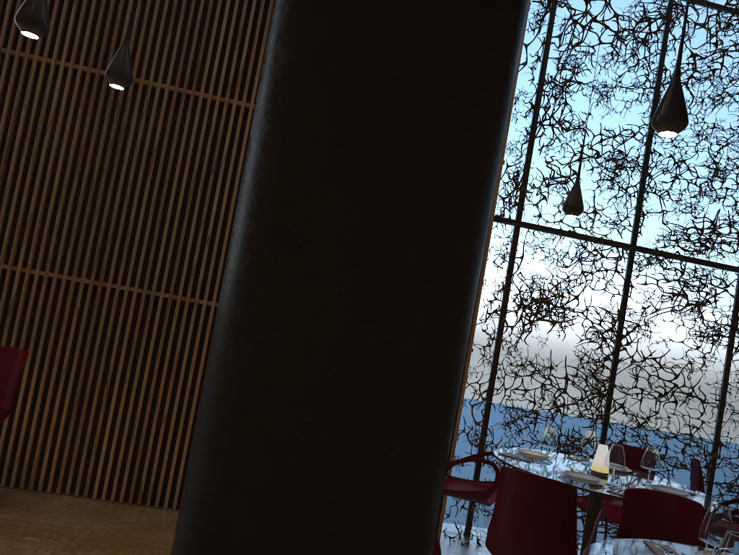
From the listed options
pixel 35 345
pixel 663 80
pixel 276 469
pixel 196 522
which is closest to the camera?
pixel 276 469

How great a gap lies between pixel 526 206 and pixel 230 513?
6706 millimetres

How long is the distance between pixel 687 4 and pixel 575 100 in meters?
3.45

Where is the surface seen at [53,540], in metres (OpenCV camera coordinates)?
(-2.32, 1.81, 4.71)

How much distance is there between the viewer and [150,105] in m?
6.01

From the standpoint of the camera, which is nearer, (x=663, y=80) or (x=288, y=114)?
(x=288, y=114)

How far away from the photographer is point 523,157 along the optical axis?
6972mm

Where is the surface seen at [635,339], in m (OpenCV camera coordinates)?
(2.95, 0.49, 7.09)

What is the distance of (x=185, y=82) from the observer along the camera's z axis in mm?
6008

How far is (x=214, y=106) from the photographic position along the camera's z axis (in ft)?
20.0

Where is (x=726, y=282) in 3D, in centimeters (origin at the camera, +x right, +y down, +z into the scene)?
(406, -14, 728)

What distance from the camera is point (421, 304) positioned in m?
0.63

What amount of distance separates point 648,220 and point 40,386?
646cm

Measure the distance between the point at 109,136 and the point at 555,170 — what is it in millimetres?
4586

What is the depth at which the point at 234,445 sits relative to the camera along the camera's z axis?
627mm

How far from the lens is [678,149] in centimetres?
698

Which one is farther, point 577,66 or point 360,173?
point 577,66

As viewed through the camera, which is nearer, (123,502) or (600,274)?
(123,502)

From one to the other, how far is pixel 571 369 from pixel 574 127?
259cm

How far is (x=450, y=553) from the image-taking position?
237 inches

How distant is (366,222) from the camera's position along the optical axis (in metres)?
0.62

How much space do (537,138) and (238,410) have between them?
22.7 feet

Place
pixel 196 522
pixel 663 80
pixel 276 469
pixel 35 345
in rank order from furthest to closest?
1. pixel 663 80
2. pixel 35 345
3. pixel 196 522
4. pixel 276 469
